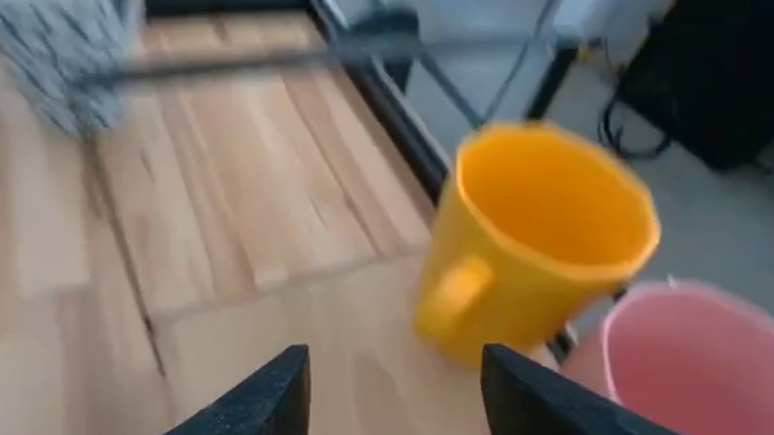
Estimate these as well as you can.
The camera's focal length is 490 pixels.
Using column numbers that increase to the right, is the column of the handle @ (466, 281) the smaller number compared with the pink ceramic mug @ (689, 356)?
yes

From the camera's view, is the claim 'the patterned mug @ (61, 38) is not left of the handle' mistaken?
yes

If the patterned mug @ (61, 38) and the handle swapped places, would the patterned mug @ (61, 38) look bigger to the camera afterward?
yes

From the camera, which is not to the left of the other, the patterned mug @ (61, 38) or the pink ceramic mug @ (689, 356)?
the pink ceramic mug

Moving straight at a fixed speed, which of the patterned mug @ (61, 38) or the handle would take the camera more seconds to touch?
the patterned mug

